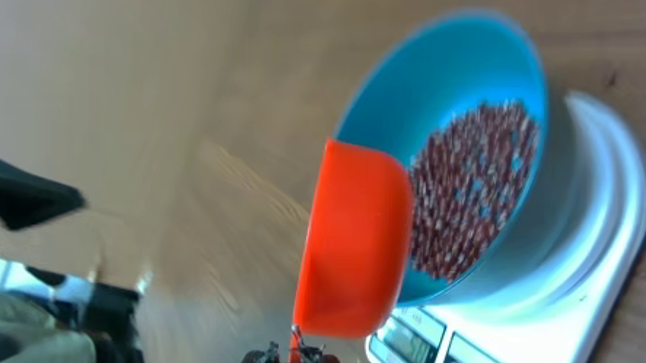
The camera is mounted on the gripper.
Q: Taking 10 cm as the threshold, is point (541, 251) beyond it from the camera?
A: yep
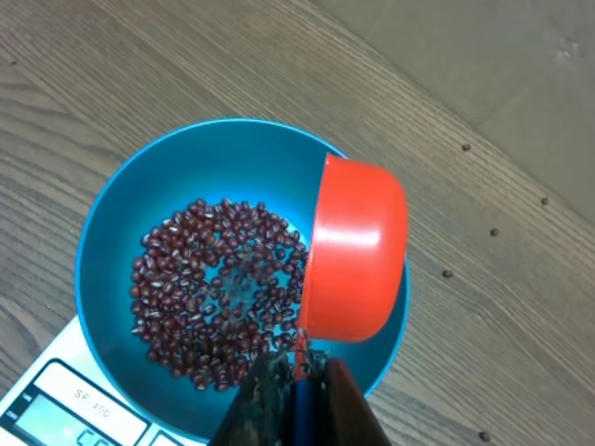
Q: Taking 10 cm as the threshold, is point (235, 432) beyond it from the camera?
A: nope
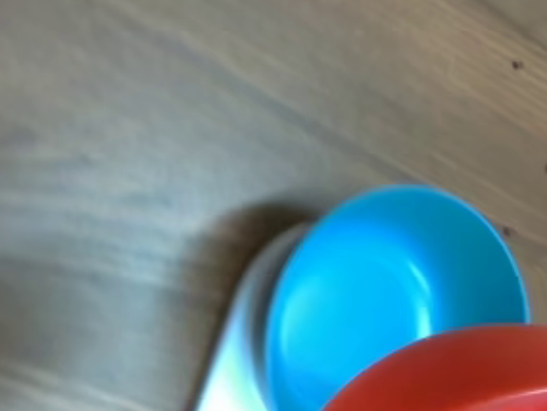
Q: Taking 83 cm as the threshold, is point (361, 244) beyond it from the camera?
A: nope
